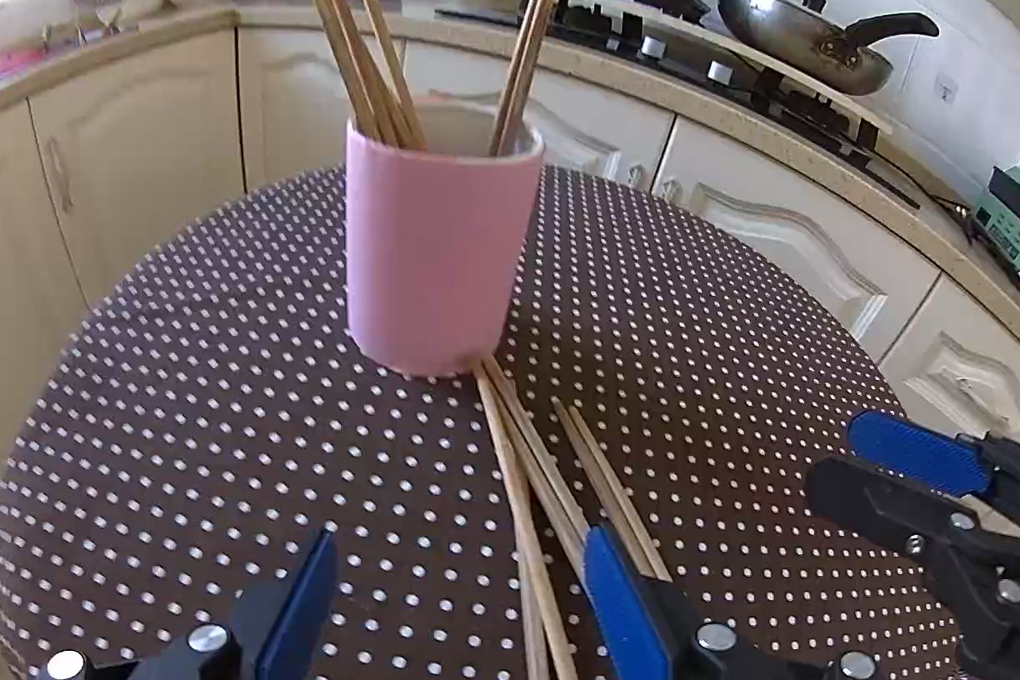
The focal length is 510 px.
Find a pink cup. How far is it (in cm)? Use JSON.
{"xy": [437, 223], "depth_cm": 18.0}
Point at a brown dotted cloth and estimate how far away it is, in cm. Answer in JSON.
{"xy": [215, 418], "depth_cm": 20.8}
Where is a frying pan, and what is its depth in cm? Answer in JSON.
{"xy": [771, 23], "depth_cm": 46.6}
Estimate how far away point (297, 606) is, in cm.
8.7
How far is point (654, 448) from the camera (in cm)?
23.0
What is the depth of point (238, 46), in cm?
73.0
